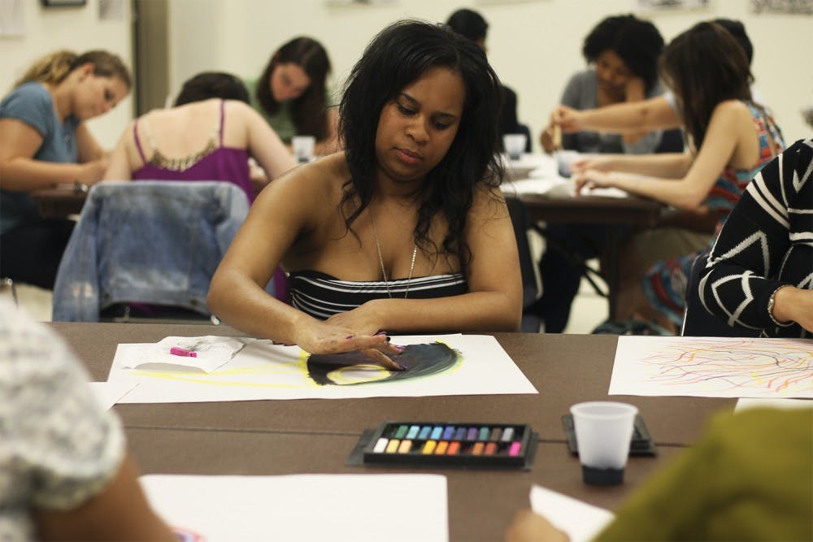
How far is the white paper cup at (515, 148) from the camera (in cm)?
480.5
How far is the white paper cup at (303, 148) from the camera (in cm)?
425.4
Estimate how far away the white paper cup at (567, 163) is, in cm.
405.1
